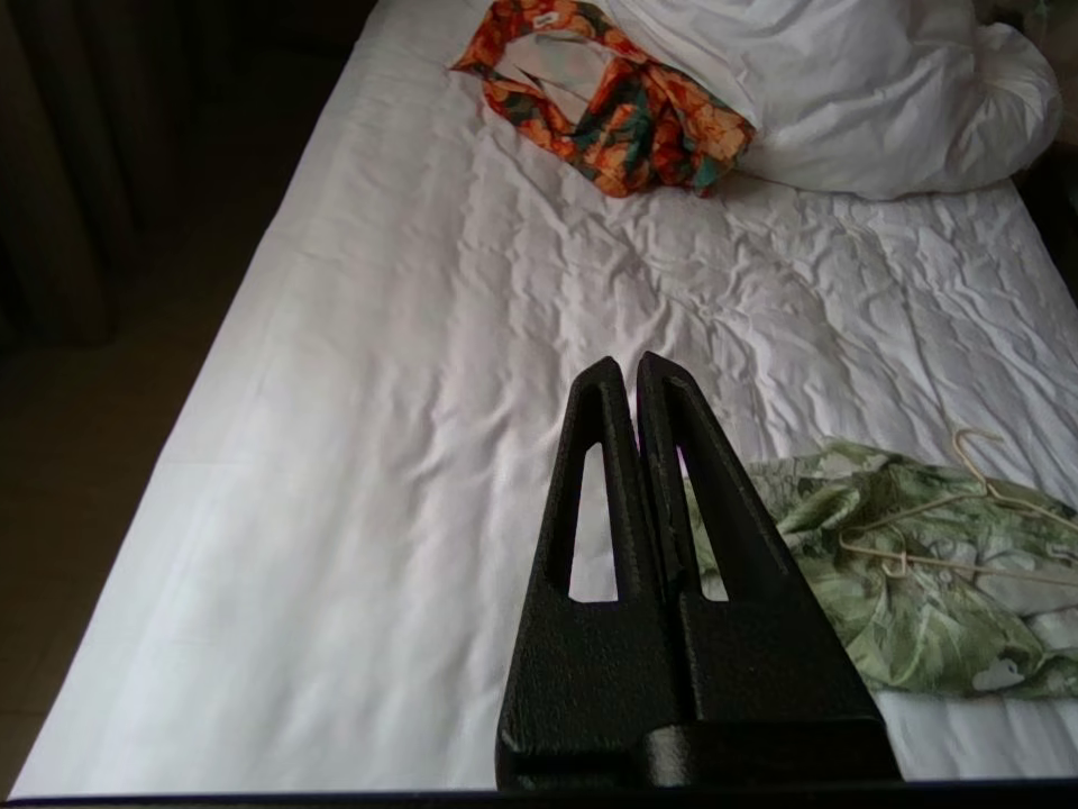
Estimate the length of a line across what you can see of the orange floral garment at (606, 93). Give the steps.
Actual span ≈ 19.5 cm
Endpoints: (559, 156), (640, 49)
Span in the image = √((640 - 559)² + (156 - 49)²) = 134 px
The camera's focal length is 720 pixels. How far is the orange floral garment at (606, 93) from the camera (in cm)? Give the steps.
Depth = focal length · actual span / span in the image = 720 · 19.5 / 134 = 104.8 cm
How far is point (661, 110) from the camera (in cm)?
102.0
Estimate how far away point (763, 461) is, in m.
0.802
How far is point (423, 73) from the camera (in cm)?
110.8
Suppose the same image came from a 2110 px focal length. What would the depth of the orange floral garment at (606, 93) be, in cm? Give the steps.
Depth = focal length · actual span / span in the image = 2110 · 19.5 / 134 = 307.1 cm
